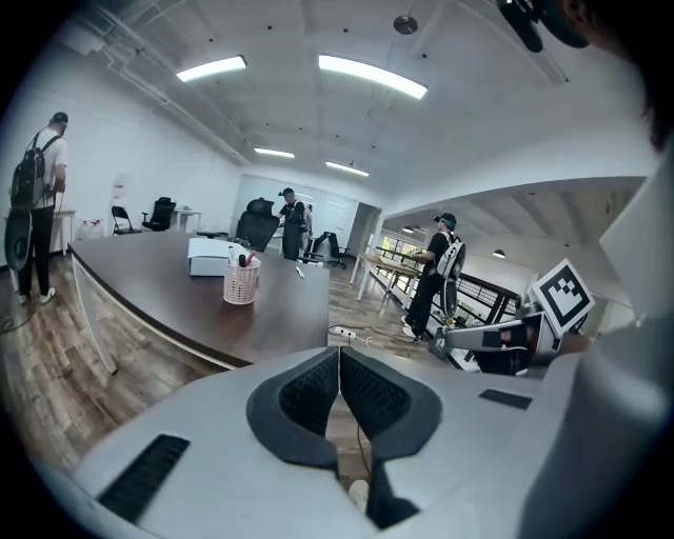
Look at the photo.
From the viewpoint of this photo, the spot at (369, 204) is 5.42 metres away.
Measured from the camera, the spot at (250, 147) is 4.31 metres away.
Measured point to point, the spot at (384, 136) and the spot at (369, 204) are 2.36 metres apart.
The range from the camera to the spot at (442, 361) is 1.53 metres.
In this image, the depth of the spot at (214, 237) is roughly 1.31 metres.
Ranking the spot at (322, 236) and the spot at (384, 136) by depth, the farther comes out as the spot at (322, 236).
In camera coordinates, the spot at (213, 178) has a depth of 3.72 metres.
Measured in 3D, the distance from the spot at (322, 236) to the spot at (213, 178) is 4.01 metres.
